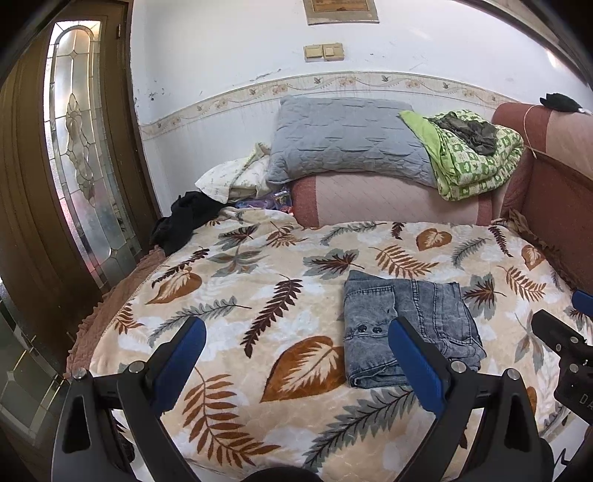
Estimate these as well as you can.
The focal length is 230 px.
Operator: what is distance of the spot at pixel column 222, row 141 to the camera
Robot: ~992 millimetres.
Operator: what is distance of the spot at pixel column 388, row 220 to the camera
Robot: ~740 millimetres.
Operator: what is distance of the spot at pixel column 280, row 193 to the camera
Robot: ~801 millimetres.
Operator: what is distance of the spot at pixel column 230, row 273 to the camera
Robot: ~558 millimetres.
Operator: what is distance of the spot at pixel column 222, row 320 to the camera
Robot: ~427 millimetres.
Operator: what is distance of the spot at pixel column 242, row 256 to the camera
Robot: ~616 millimetres.
